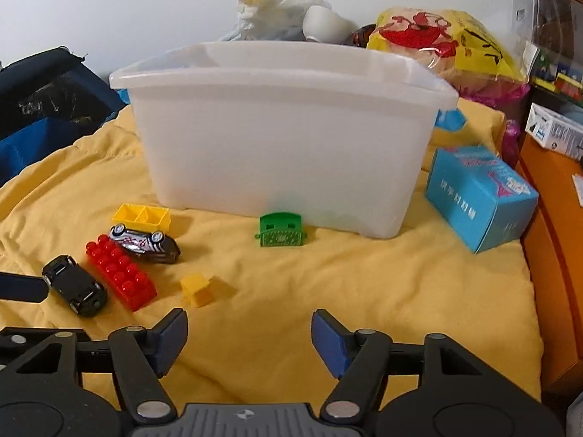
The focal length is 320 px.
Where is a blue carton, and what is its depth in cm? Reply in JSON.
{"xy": [483, 198], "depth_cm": 23.6}
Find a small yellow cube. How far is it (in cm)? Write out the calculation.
Location: (195, 286)
Opposite edges: (192, 274), (202, 306)
Size in pixels = √((202 - 192)² + (306 - 274)²) = 34 px
Actual size ≈ 2.4 cm
Distance = focal length × actual size / size in pixels = 320 × 2.4 / 34 = 22.6 cm
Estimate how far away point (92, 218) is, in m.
0.30
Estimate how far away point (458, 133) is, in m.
0.30
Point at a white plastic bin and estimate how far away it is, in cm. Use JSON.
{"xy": [322, 132], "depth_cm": 21.9}
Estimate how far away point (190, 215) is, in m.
0.30
